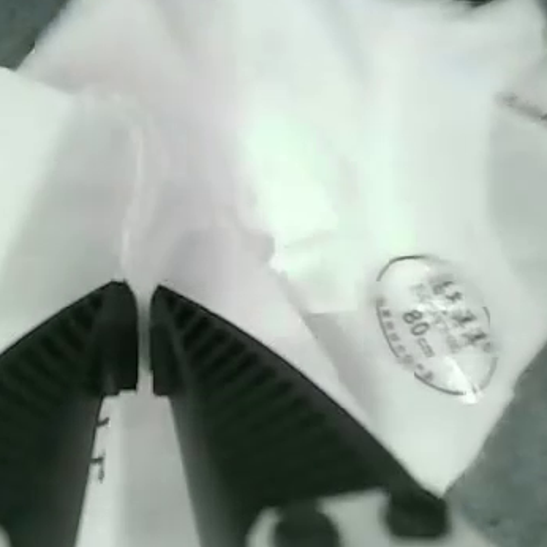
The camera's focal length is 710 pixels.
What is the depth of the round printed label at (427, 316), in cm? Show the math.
Actual span ~ 3.4 cm
Opposite edges: (382, 269), (489, 382)
Span in pixels = sqrt((489 - 382)**2 + (382 - 269)**2) = 156 px
Distance from the camera = focal length * actual span / span in pixels = 710 * 3.4 / 156 = 15.5 cm
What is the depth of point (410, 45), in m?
0.140
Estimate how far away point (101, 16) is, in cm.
14.3
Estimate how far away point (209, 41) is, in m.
0.139
